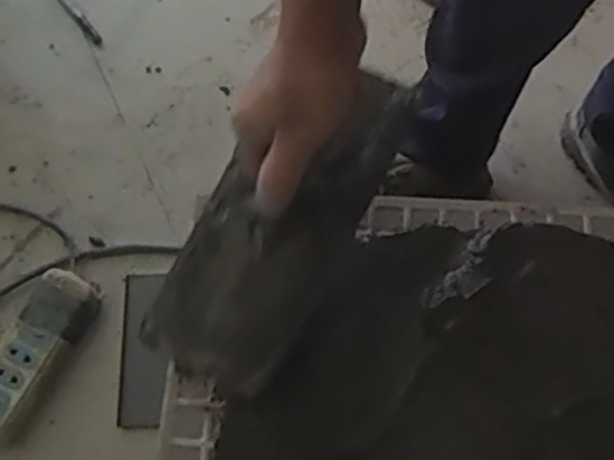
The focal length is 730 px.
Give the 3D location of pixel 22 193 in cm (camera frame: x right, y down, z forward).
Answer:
(-31.5, -4.0, 80.0)

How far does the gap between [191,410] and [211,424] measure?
0.018 m

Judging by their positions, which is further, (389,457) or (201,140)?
(201,140)

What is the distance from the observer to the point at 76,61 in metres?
0.871

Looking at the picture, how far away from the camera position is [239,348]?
508 millimetres

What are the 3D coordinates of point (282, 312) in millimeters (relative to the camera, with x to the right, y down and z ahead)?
(-18, 58, 518)

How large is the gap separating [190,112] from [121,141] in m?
0.086

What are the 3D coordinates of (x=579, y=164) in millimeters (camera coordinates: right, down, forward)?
(298, -72, 804)

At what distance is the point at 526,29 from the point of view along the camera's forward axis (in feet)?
2.071

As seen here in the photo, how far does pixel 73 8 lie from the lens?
893mm

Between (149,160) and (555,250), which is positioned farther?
(149,160)

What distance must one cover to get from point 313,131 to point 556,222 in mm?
241

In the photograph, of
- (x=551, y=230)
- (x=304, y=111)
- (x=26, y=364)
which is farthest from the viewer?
(x=26, y=364)

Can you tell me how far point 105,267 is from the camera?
75.7 centimetres

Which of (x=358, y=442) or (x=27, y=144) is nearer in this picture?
(x=358, y=442)

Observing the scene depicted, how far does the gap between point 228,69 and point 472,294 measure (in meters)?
0.451

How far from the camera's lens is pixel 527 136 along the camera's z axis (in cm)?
82.3

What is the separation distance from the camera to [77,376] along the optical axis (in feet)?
2.327

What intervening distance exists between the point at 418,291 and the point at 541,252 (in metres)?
0.102

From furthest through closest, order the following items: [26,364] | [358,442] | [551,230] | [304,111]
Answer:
[26,364], [551,230], [358,442], [304,111]

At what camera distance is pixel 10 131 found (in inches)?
32.88

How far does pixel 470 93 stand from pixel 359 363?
28.2cm

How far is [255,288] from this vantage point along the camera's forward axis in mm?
516
